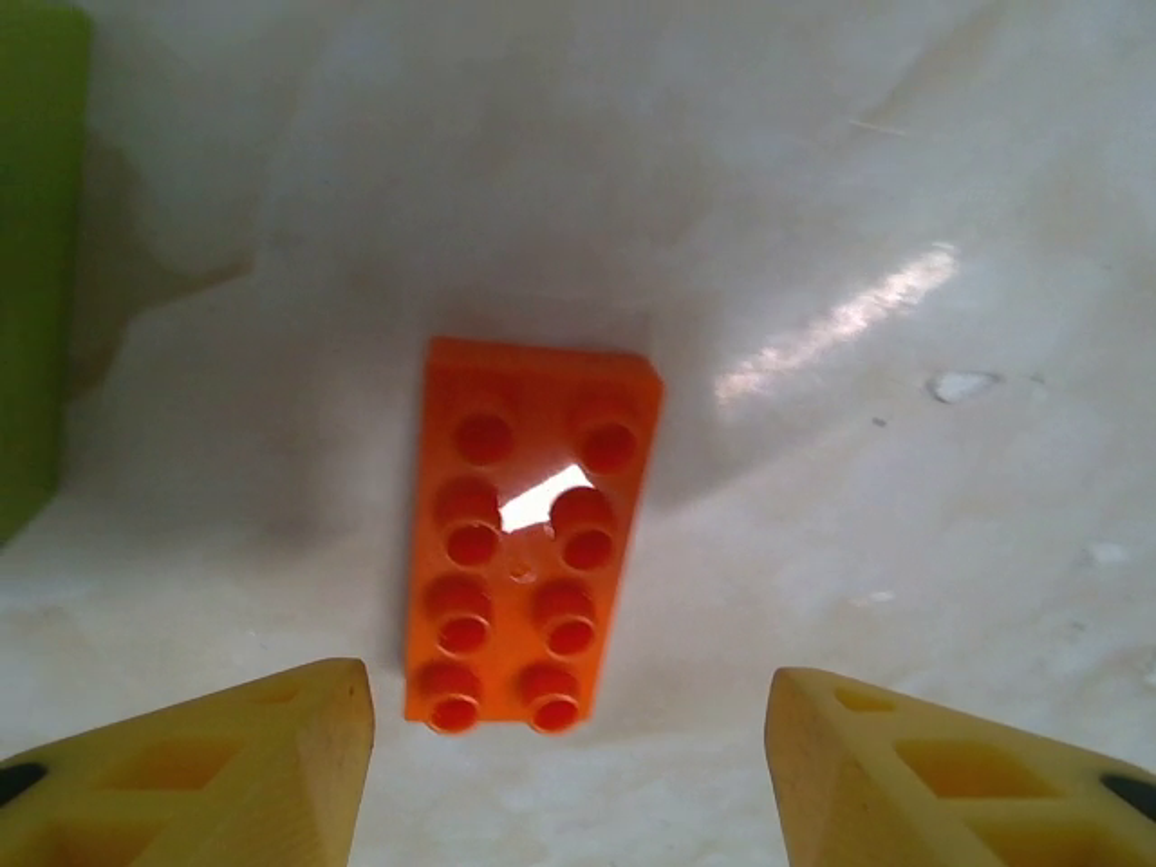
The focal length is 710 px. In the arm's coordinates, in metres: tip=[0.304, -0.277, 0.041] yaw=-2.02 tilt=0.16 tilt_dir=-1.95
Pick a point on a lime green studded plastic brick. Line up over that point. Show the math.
Lime green studded plastic brick: pixel (42, 37)
Spot straight below the gripper: (556, 629)
Gap right in the picture ≈ -0.049 m
Gap up in the picture ≈ 0.077 m
Picture right, in the arm's axes = (cos(yaw), sin(yaw)) = (cos(-2.02), sin(-2.02)) = (-0.434, -0.901)
Picture up, in the arm's axes = (-sin(yaw), cos(yaw)) = (0.901, -0.434)
Move = gap right × picture right + gap up × picture up = -0.049 × (-0.434, -0.901) + 0.077 × (0.901, -0.434) = (0.091, 0.011) m
Goal = tip + move = (0.304, -0.277) + (0.091, 0.011) = (0.395, -0.266) m
Distance to move = √(0.091² + 0.011²) = 0.092 m
Lined up to begin with (within 0.02 m)? 0.092 ≥ 0.02, so no
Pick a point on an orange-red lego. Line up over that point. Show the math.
Orange-red lego: pixel (535, 434)
Spot straight below the gripper: (556, 629)
Gap right in the picture ≈ -0.002 m
Gap up in the picture ≈ 0.031 m
Picture right, in the arm's axes = (cos(yaw), sin(yaw)) = (cos(-2.02), sin(-2.02)) = (-0.434, -0.901)
Picture up, in the arm's axes = (-sin(yaw), cos(yaw)) = (0.901, -0.434)
Move = gap right × picture right + gap up × picture up = -0.002 × (-0.434, -0.901) + 0.031 × (0.901, -0.434) = (0.029, -0.012) m
Goal = tip + move = (0.304, -0.277) + (0.029, -0.012) = (0.333, -0.289) m
Distance to move = √(0.029² + (-0.012)²) = 0.031 m
Lined up to begin with (within 0.02 m)? 0.031 ≥ 0.02, so no
